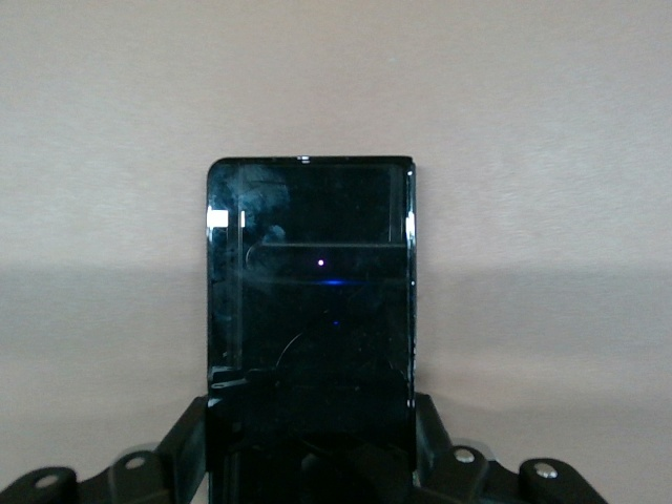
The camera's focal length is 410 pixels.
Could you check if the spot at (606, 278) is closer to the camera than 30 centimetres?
Yes
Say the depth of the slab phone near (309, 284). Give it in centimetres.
13.7 centimetres
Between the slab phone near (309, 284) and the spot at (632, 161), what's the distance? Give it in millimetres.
124 millimetres
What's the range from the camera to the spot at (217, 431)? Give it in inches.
5.4 inches
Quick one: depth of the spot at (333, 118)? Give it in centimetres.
14.6 centimetres
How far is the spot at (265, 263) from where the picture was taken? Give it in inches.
5.4 inches
